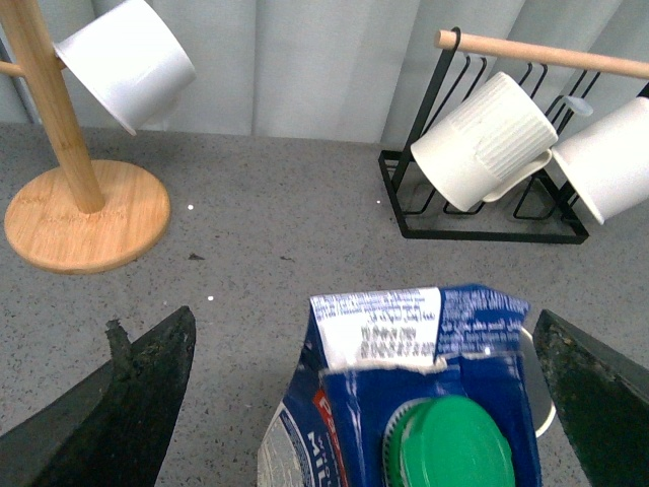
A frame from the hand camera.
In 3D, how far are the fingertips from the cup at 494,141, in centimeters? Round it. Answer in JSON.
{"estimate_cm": 28}

